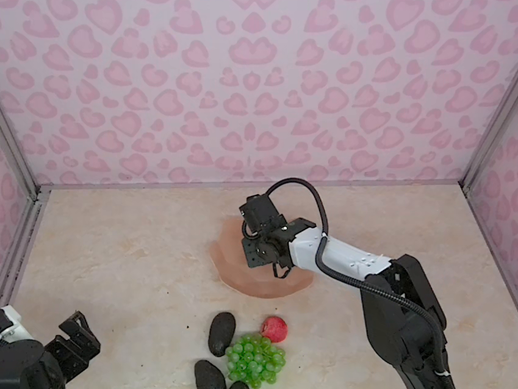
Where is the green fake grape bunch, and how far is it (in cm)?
(252, 359), 86.0 cm
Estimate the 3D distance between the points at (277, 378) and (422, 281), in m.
0.38
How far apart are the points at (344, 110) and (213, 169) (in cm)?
37.0
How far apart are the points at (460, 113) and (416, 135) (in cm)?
11.0
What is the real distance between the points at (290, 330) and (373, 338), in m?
0.33
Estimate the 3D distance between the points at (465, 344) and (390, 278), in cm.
43.5
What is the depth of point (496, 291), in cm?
104.5
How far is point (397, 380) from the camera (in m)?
0.66
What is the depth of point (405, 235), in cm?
112.5
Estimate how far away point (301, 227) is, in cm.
78.7
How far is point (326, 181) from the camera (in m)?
1.26
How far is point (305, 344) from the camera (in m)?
0.94
